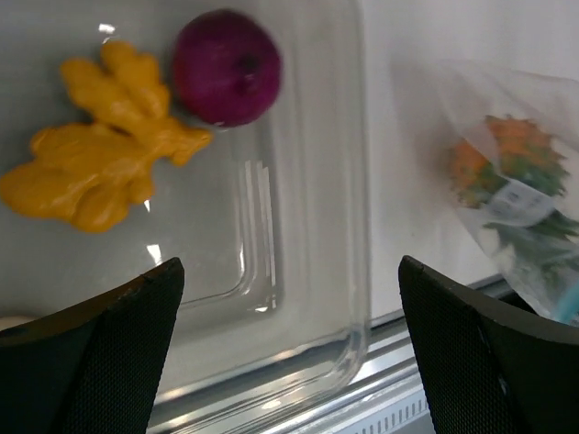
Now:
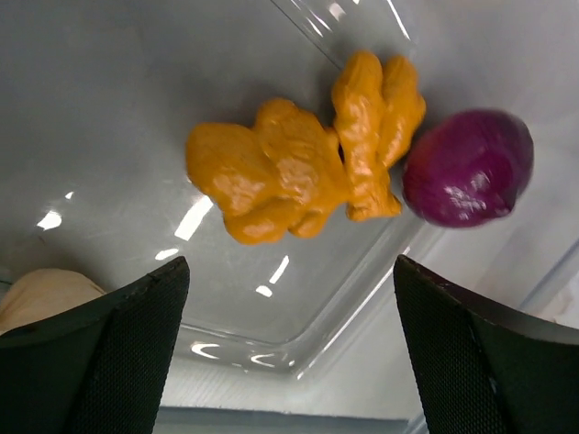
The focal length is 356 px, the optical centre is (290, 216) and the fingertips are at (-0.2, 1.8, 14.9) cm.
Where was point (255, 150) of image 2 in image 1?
[43, 171]
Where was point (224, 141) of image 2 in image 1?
[18, 180]
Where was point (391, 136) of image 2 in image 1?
[140, 94]
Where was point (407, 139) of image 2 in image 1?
[157, 86]
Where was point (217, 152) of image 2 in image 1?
[20, 188]
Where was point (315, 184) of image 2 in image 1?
[108, 163]
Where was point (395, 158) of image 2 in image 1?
[164, 103]
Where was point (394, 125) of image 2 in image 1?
[134, 86]
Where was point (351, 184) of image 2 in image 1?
[146, 144]
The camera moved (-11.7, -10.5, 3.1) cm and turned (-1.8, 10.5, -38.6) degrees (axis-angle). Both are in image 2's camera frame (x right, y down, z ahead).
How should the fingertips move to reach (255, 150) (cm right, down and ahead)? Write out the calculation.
Match in image 1: (43, 171)
Lens distortion: small
With the camera's turn undone = (43, 171) rotated by (1.8, -10.5, 38.6) degrees = (38, -38)
Parallax in x = 38 - 255 = -217 px
Pixels from centre = 38 - 290 = -252 px
Depth = (focal length * move right - pixels from centre * move ahead) / parallax = (356 * (-11.7) - (-252) * 3.1) / (-217) = (-4165.2 - (-781.2)) / (-217) = -3384 / (-217) = 15.6 cm
Right of the camera = (x - centre x) * depth / focal length = (255 - 290) * 15.6 / 356 = -1.5 cm
Down from the camera = (y - centre y) * depth / focal length = (150 - 216) * 15.6 / 356 = -2.9 cm
Offset = (right, down, depth) - fingertips = (-1.5, -2.9, 15.6) - (-0.2, 1.8, 14.9) = (-1.3, -4.7, 0.7) cm
If I closed now, would that point be between the fingertips? no
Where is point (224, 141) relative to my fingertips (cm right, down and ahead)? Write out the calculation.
Match in image 1: (18, 180)
Lens distortion: small
With the camera's turn undone = (18, 180) rotated by (1.8, -10.5, 38.6) degrees = (5, -52)
Parallax in x = 5 - 224 = -219 px
Pixels from centre = 5 - 290 = -285 px
Depth = (focal length * move right - pixels from centre * move ahead) / parallax = (356 * (-11.7) - (-285) * 3.1) / (-219) = (-4165.2 - (-883.5)) / (-219) = -3281.7 / (-219) = 15.0 cm
Right of the camera = (x - centre x) * depth / focal length = (224 - 290) * 15.0 / 356 = -2.8 cm
Down from the camera = (y - centre y) * depth / focal length = (141 - 216) * 15.0 / 356 = -3.2 cm
Offset = (right, down, depth) - fingertips = (-2.8, -3.2, 15.0) - (-0.2, 1.8, 14.9) = (-2.6, -5.0, 0.1) cm
If I closed now, would that point be between the fingertips? no
